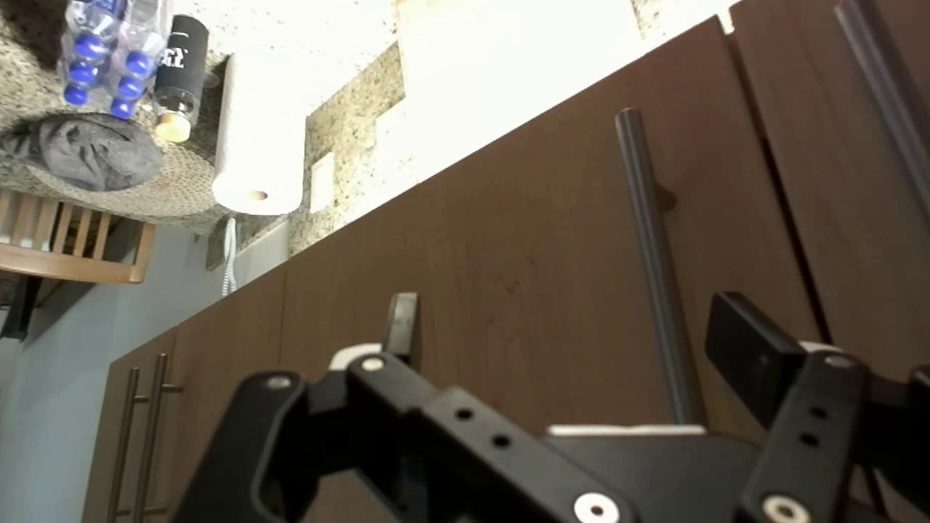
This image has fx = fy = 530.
Which edge should a side-to-side scan start from, right or left, if the paper towel roll is meant to come after the metal handle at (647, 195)?
right
Sweeping the metal handle away from the paper towel roll means moving it which way in the image, right or left?
right
A time-of-flight sensor at the camera times light round trips. Which gives the shorter round trip: the metal handle or the paper towel roll?
the metal handle
